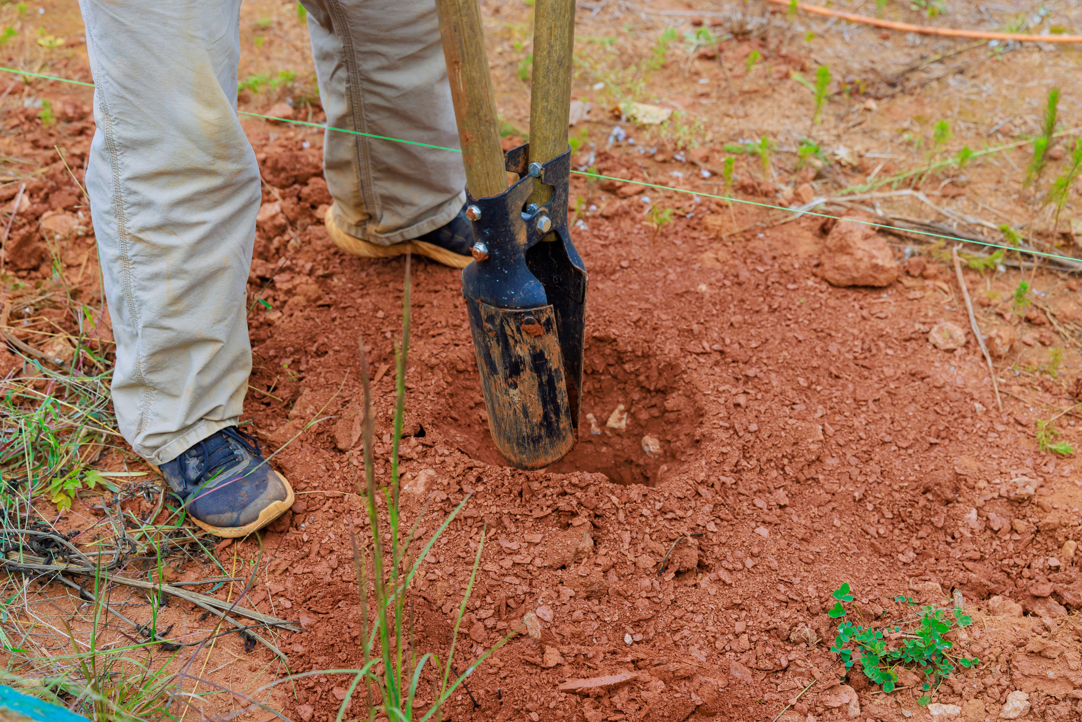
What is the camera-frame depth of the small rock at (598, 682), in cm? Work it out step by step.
Edges: (558, 689), (638, 675)
Physical size across the view ≈ 17.5 cm
Size in pixels = √((638 − 558)² + (689 − 675)²) = 81 px
Focal length ≈ 710 px
Distance = focal length × physical size / size in pixels = 710 × 17.5 / 81 = 153.4 cm
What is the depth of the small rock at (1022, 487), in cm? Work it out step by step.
Edges: (1001, 486), (1038, 486)
Physical size across the view ≈ 10.1 cm
Size in pixels = 1038 − 1001 = 37 px
Distance = focal length × physical size / size in pixels = 710 × 10.1 / 37 = 193.8 cm
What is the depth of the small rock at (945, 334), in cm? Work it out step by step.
Edges: (928, 336), (965, 336)
Physical size across the view ≈ 12.5 cm
Size in pixels = 965 − 928 = 37 px
Distance = focal length × physical size / size in pixels = 710 × 12.5 / 37 = 239.9 cm
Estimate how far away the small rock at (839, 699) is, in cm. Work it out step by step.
Edges: (823, 701), (858, 701)
Physical size across the view ≈ 7.6 cm
Size in pixels = 858 − 823 = 35 px
Distance = focal length × physical size / size in pixels = 710 × 7.6 / 35 = 154.2 cm
